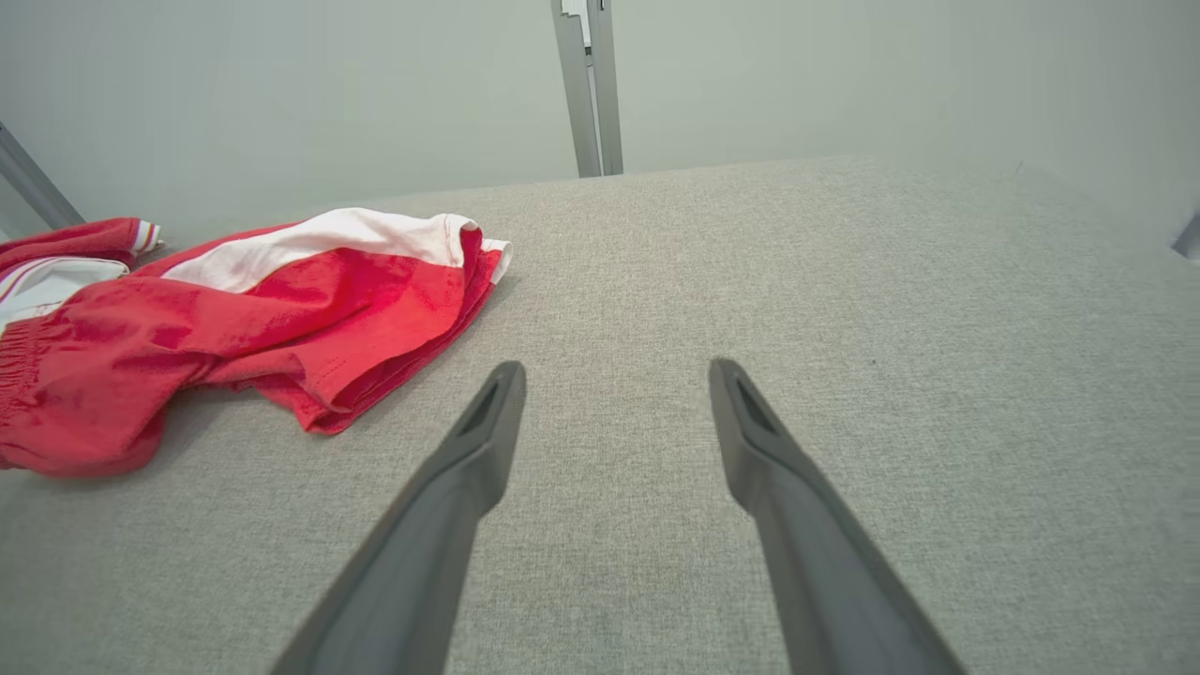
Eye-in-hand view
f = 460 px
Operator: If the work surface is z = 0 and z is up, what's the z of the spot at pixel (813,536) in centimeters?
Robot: 13.1 centimeters
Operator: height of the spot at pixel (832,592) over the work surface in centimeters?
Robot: 13.3 centimeters
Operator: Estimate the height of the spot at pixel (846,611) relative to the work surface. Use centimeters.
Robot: 13.4 centimeters
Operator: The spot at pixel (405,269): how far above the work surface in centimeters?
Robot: 2.4 centimeters
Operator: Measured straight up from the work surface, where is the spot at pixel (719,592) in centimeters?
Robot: 0.0 centimeters
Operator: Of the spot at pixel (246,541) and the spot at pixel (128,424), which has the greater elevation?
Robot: The spot at pixel (128,424)
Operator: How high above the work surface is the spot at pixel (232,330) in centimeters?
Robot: 3.9 centimeters
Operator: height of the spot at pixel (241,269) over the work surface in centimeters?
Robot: 4.4 centimeters
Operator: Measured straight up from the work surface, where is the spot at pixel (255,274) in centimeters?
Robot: 4.1 centimeters
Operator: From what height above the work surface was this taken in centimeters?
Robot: 20.3 centimeters
